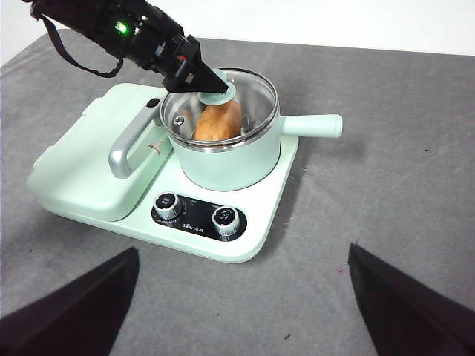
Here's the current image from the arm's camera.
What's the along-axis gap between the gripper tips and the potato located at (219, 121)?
That'd be 12.9 in.
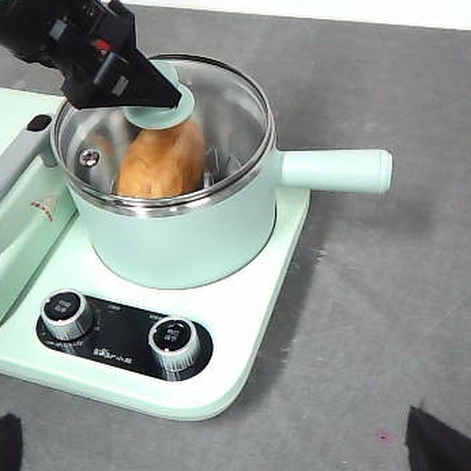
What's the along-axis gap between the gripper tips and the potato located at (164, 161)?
That'd be 12.9 in.
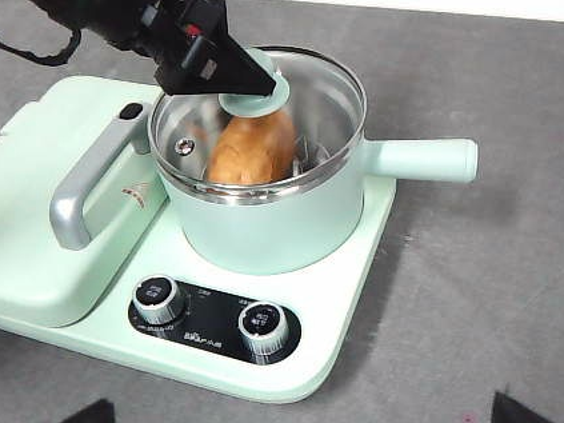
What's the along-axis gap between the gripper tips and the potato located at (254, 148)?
That'd be 12.9 in.
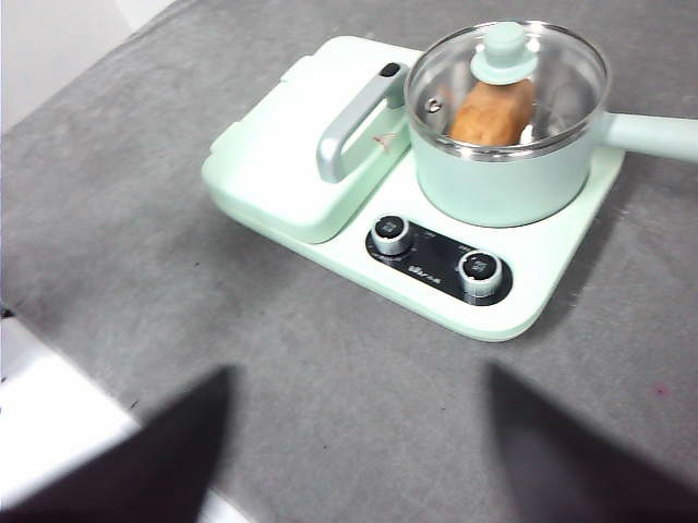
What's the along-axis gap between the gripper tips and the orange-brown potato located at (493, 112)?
That'd be 11.8 in.
